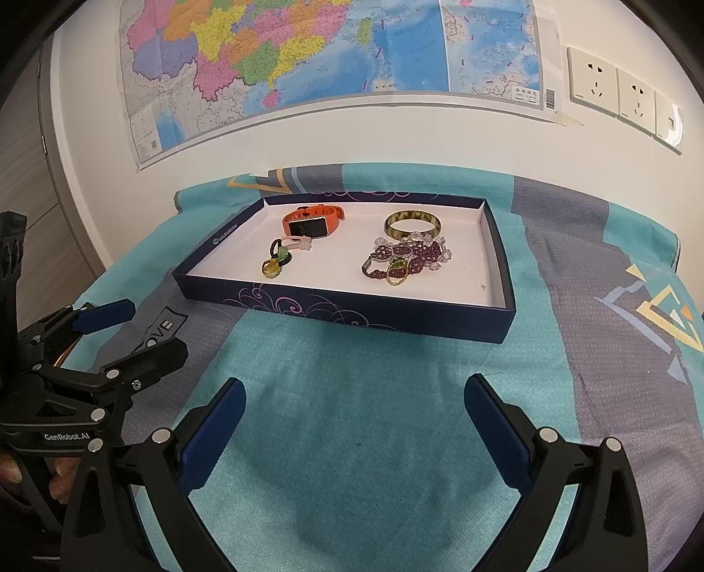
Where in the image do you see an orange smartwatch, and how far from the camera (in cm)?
(313, 222), 27.8 cm

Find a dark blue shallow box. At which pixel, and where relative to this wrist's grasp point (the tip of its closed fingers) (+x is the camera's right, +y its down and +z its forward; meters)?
(343, 309), offset (-0.008, -0.033, 0.053)

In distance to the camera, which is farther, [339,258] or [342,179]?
[342,179]

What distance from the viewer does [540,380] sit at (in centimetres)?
13.5

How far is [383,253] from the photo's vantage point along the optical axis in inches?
9.27

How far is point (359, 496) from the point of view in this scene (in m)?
0.107

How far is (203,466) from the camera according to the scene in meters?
0.064

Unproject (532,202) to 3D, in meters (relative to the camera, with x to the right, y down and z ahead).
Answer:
(0.253, -0.144, 0.300)

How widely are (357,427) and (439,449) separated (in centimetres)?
4.6

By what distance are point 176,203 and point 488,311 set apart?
67.5cm

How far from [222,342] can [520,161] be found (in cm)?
42.2

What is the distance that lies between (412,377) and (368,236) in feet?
0.565

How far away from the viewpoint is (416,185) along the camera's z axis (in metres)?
0.353

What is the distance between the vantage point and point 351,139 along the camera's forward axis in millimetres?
355

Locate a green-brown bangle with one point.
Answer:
(412, 224)

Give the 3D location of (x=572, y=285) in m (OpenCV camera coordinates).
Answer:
(0.203, -0.017, 0.188)

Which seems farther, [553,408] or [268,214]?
[268,214]

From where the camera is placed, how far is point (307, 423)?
0.141 metres

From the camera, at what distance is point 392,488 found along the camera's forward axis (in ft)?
0.357

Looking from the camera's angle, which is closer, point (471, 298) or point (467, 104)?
point (471, 298)
